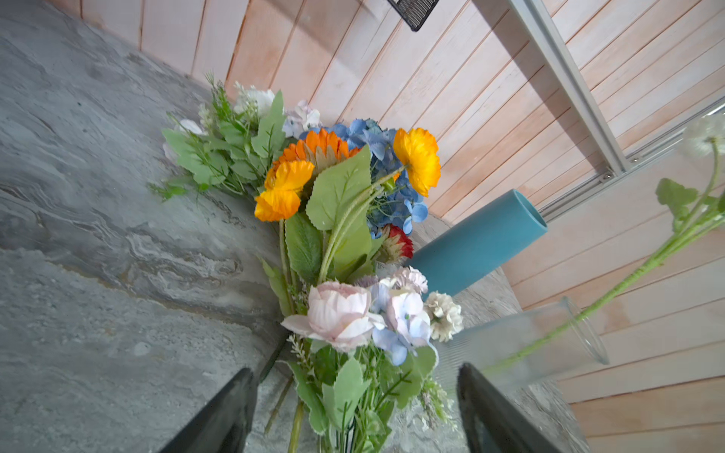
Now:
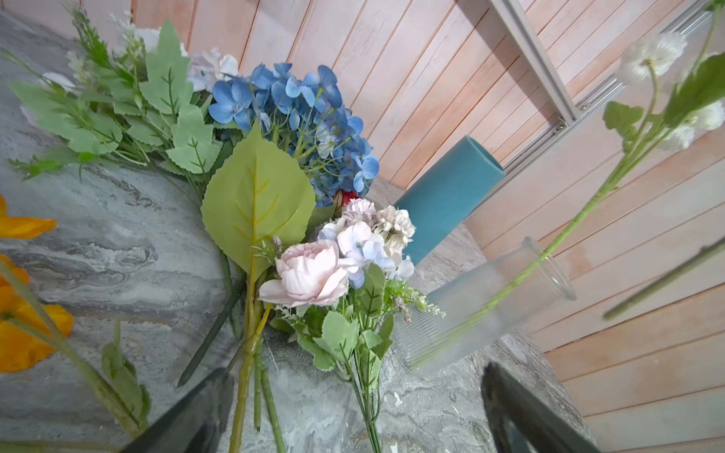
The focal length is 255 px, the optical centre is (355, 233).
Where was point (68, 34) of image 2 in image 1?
[182, 70]
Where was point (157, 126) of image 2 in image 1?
[255, 166]
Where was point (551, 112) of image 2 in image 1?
[598, 161]
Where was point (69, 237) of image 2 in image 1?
[185, 246]
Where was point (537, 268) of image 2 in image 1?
[572, 328]
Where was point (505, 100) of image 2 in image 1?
[551, 146]
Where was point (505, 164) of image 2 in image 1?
[545, 205]
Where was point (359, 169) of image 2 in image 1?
[409, 213]
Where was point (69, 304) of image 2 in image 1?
[186, 301]
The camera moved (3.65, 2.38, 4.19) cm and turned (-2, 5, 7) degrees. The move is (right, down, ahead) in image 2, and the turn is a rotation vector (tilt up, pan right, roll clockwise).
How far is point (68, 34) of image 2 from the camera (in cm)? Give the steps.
In image 1: (182, 70)
Lens distortion: small, but non-square pixels can throw off triangulation
Depth by eye ~ 34.5 cm
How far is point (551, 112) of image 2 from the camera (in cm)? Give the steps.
In image 1: (598, 161)
Lens distortion: small, but non-square pixels can throw off triangulation
Depth by eye ~ 69.3 cm
